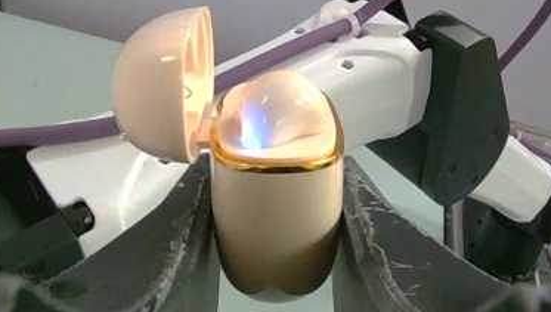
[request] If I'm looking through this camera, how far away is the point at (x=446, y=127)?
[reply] It's 31.4 cm away.
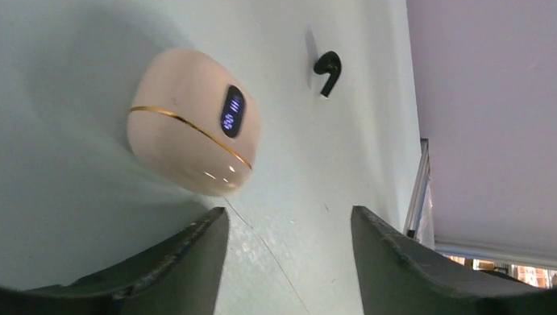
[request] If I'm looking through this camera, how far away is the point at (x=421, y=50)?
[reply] It's 56.2 cm away.
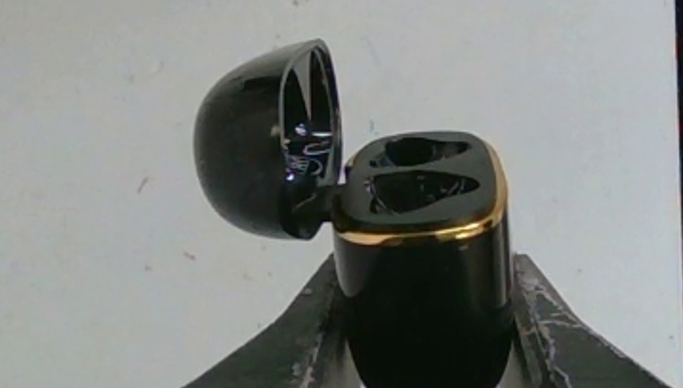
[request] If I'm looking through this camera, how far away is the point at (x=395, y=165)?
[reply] It's 11.1 cm away.
